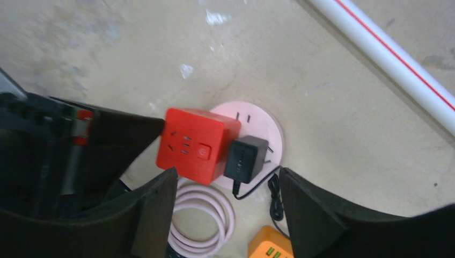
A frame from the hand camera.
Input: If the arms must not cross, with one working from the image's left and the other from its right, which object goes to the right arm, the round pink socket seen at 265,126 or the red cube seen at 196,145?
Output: The round pink socket.
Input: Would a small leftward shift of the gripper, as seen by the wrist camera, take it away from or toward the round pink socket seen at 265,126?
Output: Away from.
